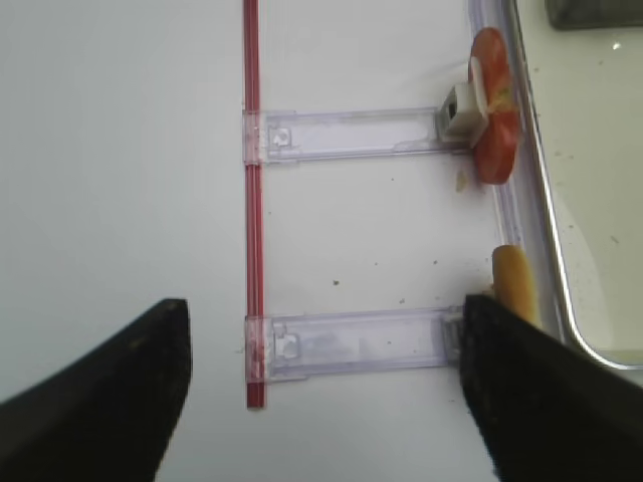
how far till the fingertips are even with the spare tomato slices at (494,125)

Roughly 17.6 cm.

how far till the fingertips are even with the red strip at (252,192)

Roughly 21.1 cm.

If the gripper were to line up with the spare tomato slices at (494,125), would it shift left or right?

Right.

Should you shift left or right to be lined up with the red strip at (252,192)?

Left.

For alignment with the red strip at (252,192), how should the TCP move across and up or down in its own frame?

Left: 4.6 cm, then down: 3.4 cm.

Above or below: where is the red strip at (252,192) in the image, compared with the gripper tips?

Above.

